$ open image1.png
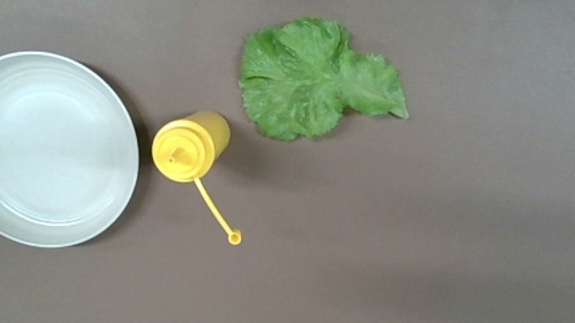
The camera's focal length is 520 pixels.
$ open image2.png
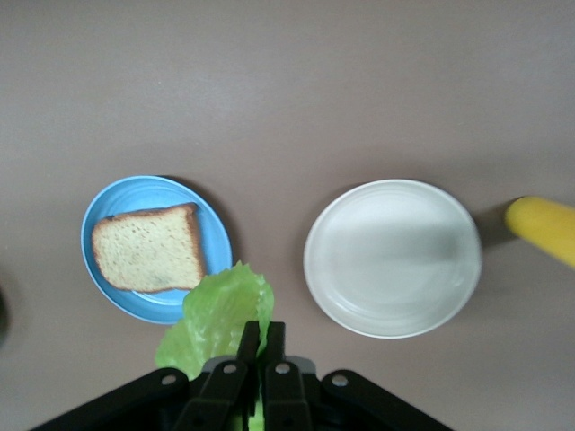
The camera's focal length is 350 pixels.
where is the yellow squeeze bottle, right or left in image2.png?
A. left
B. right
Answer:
B
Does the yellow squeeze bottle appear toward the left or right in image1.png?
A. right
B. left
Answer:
B
